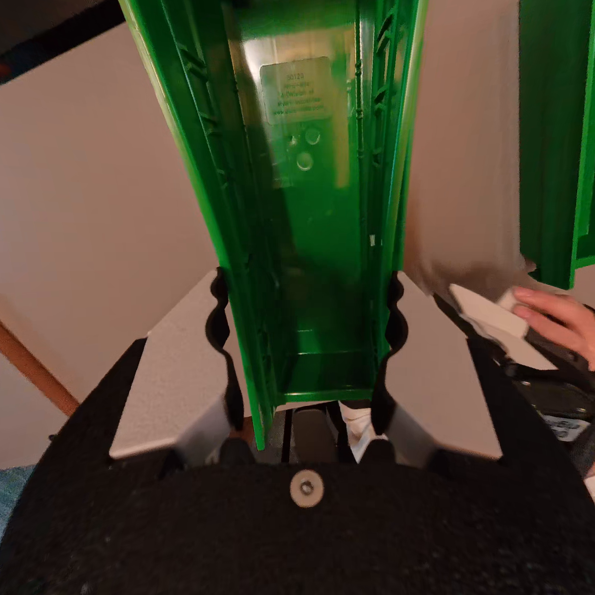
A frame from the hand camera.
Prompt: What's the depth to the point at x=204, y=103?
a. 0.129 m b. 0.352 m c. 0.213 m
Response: a

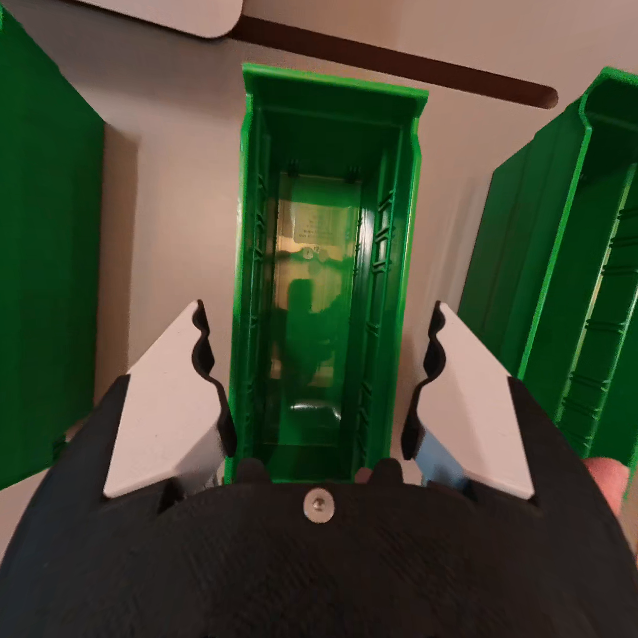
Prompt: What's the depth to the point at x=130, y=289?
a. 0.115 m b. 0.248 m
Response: b

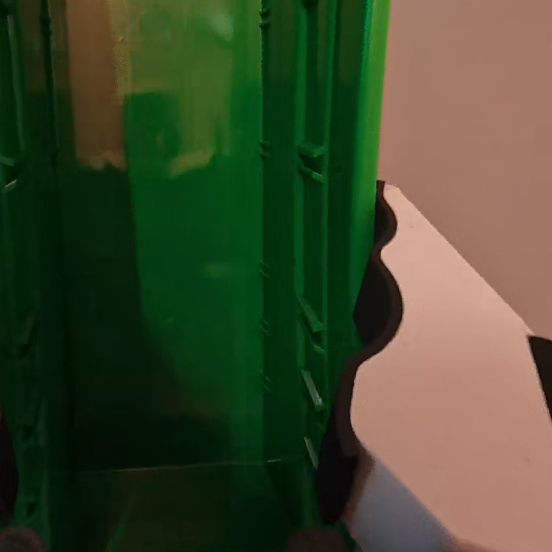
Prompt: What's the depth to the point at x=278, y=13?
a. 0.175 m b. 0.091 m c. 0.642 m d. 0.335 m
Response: a

